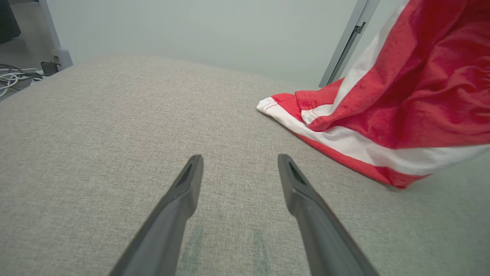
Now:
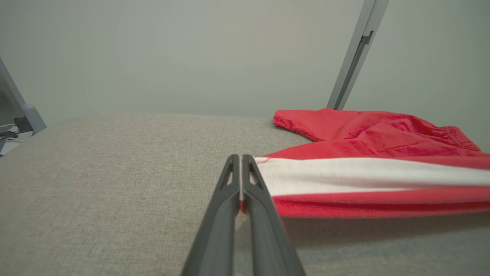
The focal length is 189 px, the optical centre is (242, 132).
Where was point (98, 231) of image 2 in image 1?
[156, 100]
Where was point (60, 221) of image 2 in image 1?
[130, 94]
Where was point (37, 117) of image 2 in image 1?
[68, 59]
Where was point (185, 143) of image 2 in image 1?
[206, 75]
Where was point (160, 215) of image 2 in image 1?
[192, 100]
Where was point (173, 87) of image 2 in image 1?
[193, 47]
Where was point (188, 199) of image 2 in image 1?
[209, 97]
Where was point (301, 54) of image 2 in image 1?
[302, 34]
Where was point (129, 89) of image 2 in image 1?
[155, 44]
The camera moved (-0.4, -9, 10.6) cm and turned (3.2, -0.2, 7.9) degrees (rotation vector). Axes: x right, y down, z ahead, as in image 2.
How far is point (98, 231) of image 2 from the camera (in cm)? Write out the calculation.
Match in image 1: (156, 100)
Lens distortion: small
Corrected for the turn = (156, 100) rotated by (-3.2, 0.2, -7.9) degrees = (154, 123)
Parallax in y = 123 − 231 = -108 px
Pixels from centre = 123 − 132 = -9 px
Depth = (focal length × move down − pixels from centre × move ahead) / parallax = (189 × (-9) − (-9) × 10.6) / (-108) = (-1701 − (-95.4)) / (-108) = -1605.6 / (-108) = 14.9 cm
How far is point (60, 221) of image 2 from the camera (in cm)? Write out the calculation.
Match in image 1: (130, 94)
Lens distortion: too large to triangulate
Estimated depth ≈ 14.9 cm
